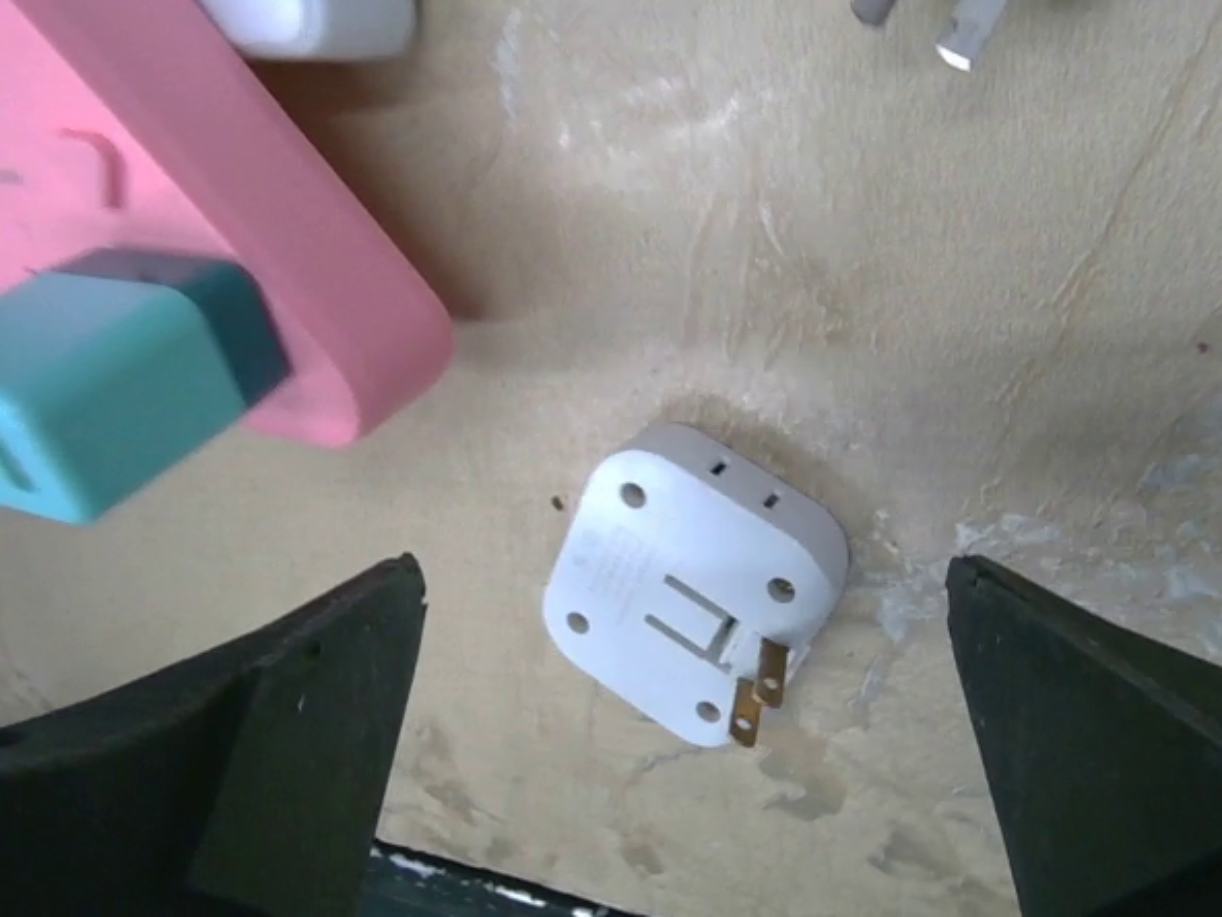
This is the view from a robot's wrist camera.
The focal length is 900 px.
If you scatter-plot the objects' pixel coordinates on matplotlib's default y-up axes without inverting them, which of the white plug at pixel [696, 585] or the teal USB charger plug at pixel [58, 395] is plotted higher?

the white plug

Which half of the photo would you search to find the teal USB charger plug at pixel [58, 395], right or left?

left

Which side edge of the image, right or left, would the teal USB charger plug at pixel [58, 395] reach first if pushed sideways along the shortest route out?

left

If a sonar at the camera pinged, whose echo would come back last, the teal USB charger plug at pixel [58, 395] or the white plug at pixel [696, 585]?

the white plug

